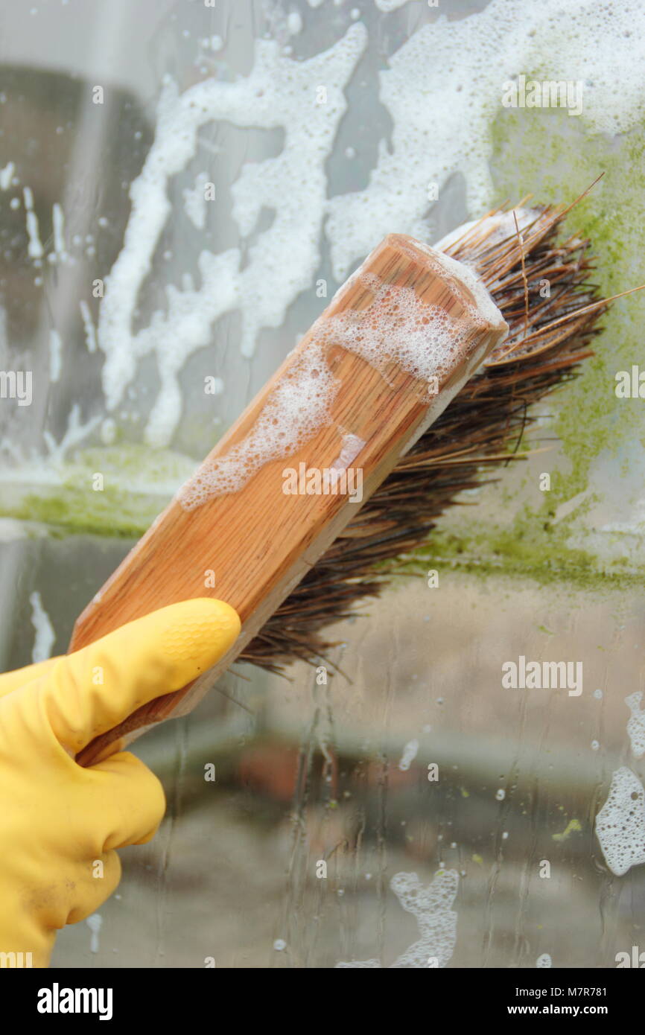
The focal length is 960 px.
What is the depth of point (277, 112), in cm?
34.8
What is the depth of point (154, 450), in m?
0.357
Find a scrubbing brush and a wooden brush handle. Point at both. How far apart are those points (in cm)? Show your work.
Scrubbing brush: at (369, 427), depth ≈ 27.4 cm
Wooden brush handle: at (260, 504), depth ≈ 28.1 cm
Offset across the image ≈ 3.8 cm
Depth offset = 28.1 - 27.4 = 0.7 cm
Total distance = √(offset across the image² + depth offset²) = √(3.8² + 0.7²) = 3.9 cm
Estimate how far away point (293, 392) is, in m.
0.280
